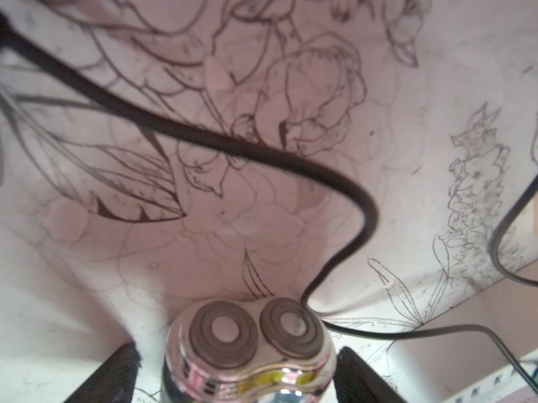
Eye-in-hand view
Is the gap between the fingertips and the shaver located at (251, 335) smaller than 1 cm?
No.
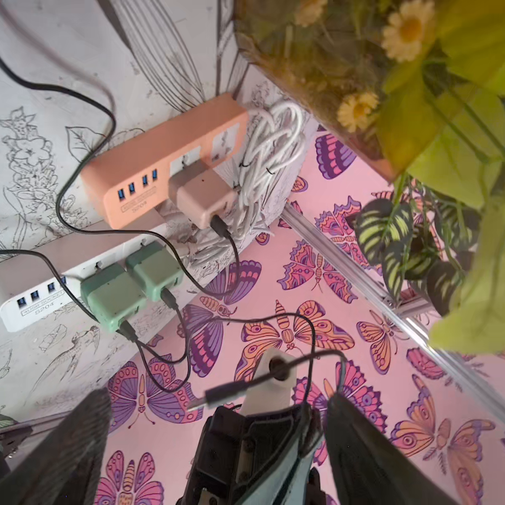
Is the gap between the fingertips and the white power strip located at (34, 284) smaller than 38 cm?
Yes.
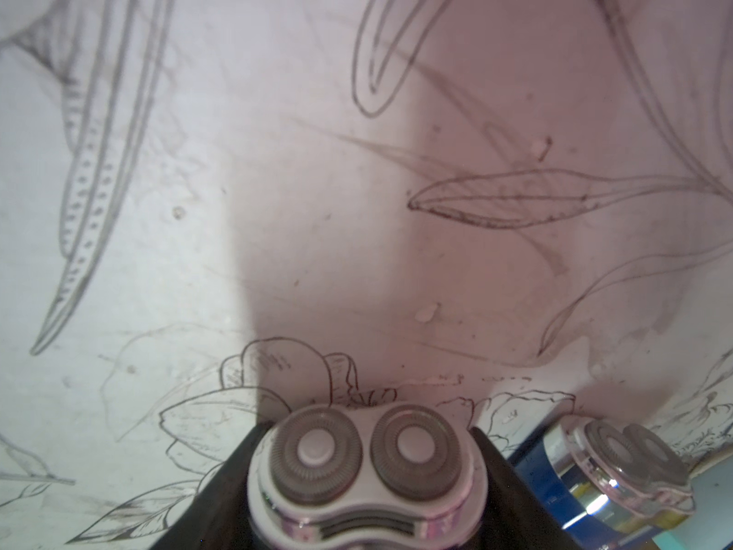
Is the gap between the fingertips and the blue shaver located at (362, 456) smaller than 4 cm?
Yes.
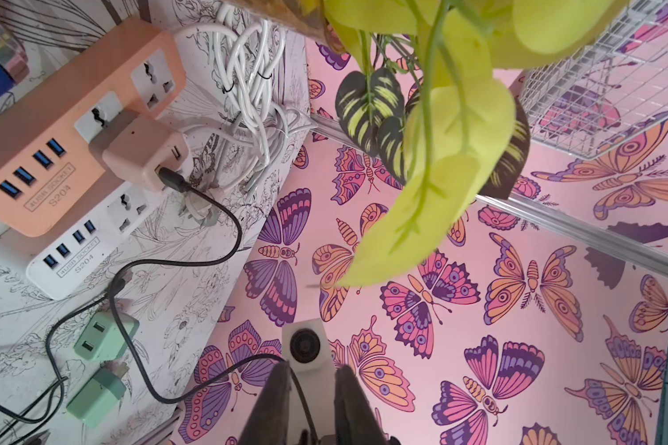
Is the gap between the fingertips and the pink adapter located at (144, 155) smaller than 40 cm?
Yes.
